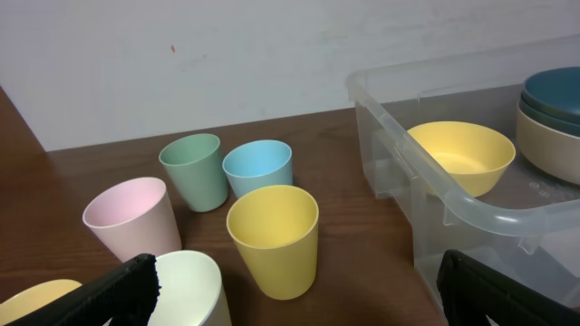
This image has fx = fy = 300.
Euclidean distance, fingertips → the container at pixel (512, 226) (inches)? about 4.6 in
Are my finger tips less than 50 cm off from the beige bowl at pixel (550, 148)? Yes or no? yes
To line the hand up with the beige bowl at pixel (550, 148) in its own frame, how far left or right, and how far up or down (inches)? 10.7 in right, 1.9 in down
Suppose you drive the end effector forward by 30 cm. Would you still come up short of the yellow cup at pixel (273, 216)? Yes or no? no
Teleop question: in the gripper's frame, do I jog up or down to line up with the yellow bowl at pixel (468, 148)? down
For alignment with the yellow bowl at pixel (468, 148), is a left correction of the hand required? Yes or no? no
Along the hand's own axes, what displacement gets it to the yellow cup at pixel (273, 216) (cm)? 1.8 cm left, 9.9 cm down, 16.2 cm forward
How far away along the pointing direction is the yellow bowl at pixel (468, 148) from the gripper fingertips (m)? about 0.267 m
